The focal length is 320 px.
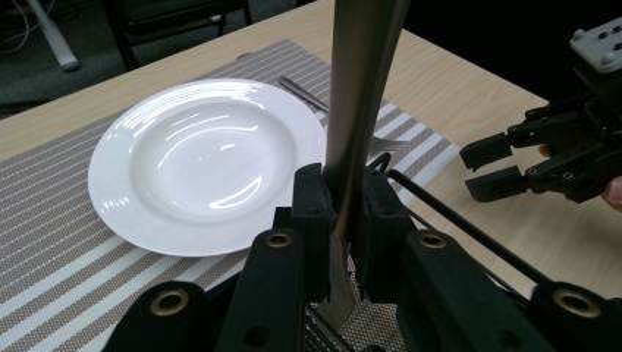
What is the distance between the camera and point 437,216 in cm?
30.1

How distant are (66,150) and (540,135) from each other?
0.451 metres

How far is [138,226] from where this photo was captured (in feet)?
0.798

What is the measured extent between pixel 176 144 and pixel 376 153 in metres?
0.209

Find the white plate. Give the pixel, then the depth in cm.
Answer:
(206,160), 31.8 cm

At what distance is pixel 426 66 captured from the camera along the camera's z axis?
455mm

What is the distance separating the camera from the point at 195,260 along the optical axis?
0.262 metres

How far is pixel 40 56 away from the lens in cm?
145.0

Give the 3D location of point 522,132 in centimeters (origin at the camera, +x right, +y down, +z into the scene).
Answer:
(18.3, -3.8, 27.4)

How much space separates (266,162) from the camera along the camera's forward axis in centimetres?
32.1

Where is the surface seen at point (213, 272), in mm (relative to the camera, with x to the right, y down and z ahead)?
(-79, 78, 257)

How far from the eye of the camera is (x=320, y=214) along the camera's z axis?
3.05 inches

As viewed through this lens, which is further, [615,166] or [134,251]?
[134,251]

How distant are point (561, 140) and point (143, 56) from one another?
164.5cm

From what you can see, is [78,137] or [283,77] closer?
[78,137]

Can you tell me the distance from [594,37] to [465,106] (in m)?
0.197

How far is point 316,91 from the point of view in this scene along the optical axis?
40.6 centimetres
